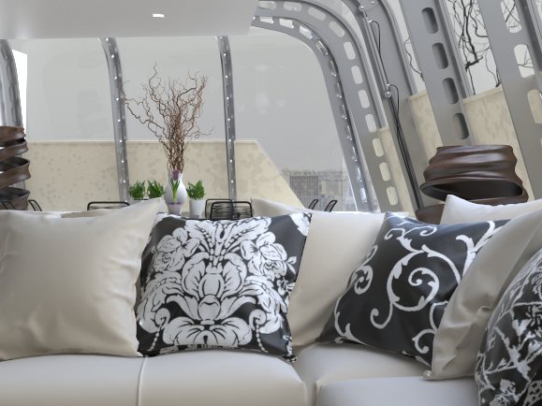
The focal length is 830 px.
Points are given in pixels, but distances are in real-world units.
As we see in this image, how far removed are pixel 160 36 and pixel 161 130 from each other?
1350 mm

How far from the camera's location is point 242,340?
2570 mm

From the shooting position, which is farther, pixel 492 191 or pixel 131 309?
pixel 492 191

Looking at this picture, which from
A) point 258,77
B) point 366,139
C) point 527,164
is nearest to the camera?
point 527,164

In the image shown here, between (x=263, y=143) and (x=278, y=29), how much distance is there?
1.86m

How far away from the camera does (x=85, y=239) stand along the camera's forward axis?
271 cm

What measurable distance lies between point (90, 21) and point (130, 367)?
7532mm

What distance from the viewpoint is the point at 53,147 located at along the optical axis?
12.0m

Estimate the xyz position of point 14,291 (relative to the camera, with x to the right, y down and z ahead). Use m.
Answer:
(-0.79, 0.27, 2.66)

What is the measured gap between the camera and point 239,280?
2.65 m

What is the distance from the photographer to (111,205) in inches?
479

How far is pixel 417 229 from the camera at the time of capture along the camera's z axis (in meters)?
2.66

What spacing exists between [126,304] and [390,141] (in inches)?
270

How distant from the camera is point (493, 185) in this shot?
457cm

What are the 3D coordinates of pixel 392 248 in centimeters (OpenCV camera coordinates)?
(39, 14, 263)

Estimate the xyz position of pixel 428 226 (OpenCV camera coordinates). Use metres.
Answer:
(0.51, 0.08, 2.65)

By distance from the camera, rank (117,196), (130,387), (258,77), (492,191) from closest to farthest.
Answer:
(130,387), (492,191), (258,77), (117,196)

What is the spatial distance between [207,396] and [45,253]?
0.76 metres

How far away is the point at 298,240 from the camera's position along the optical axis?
2.84m

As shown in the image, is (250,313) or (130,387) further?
(250,313)

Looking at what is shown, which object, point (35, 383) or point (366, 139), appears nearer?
point (35, 383)

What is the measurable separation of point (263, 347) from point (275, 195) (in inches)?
363

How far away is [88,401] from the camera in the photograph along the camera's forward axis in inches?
89.8
